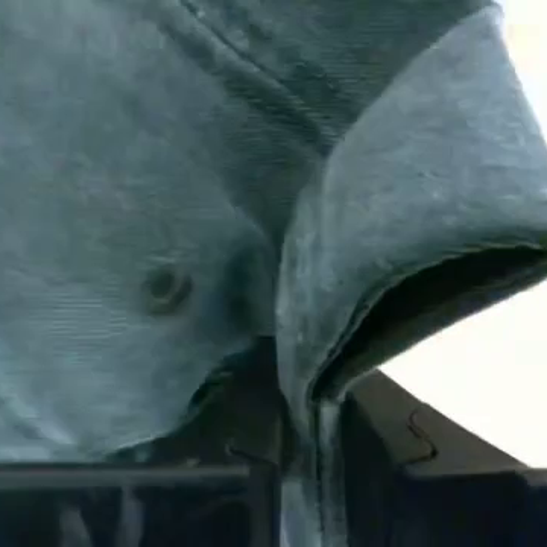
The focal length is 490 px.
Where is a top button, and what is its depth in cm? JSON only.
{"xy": [167, 283], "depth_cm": 11.0}
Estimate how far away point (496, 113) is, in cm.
7.4
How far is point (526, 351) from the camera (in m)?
0.13
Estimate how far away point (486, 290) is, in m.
0.08
